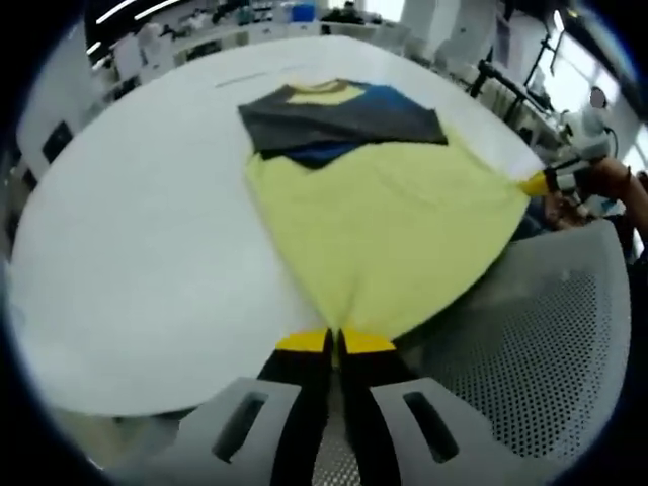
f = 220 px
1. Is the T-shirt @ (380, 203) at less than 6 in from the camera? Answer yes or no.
no
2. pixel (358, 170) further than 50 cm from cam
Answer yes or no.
no
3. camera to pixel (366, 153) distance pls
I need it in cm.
Measured from the camera, pixel (366, 153) is 25.6 cm away.
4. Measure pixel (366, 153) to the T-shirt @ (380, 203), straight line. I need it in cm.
The estimated distance from the T-shirt @ (380, 203) to pixel (366, 153) is 8.7 cm.
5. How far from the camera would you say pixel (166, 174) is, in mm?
The estimated depth of pixel (166, 174) from the camera is 224 mm.
